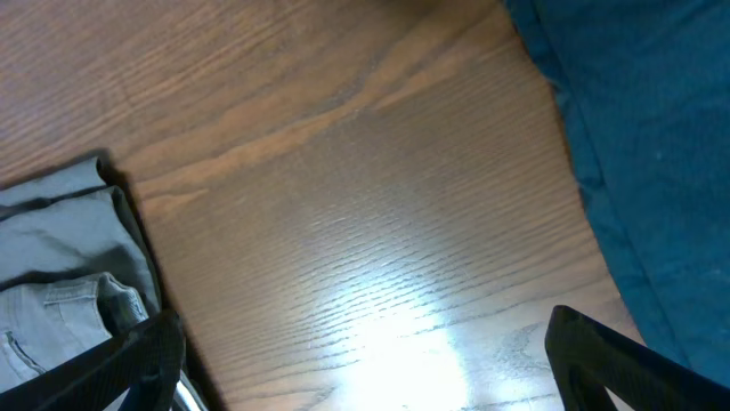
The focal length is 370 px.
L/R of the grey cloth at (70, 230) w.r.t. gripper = left
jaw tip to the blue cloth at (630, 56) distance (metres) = 0.231
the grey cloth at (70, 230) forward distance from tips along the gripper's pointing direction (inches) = 7.8
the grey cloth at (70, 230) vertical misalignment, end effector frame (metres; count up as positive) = -0.077
